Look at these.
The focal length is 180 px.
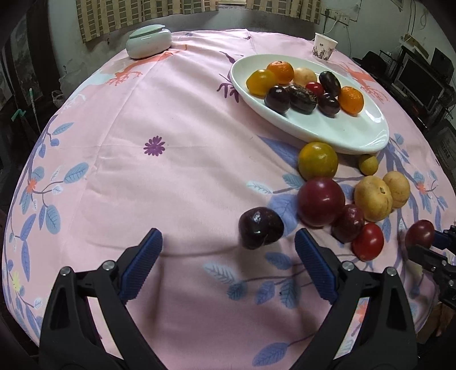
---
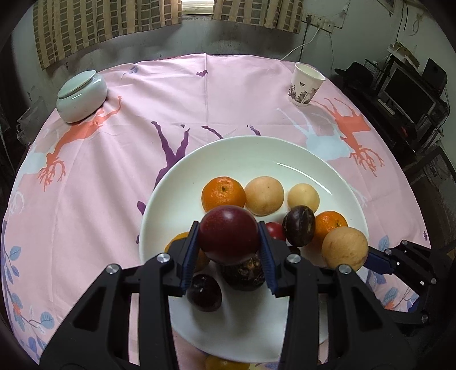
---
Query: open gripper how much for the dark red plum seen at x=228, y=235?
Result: Roughly 4 centimeters.
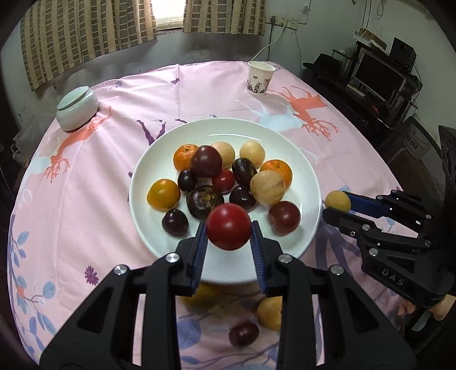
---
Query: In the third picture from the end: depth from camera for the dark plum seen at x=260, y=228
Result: The camera is 11 centimeters from the dark plum seen at x=260, y=228.
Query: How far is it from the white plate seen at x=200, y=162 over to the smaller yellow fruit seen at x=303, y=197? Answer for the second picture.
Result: Close to 12 centimeters.
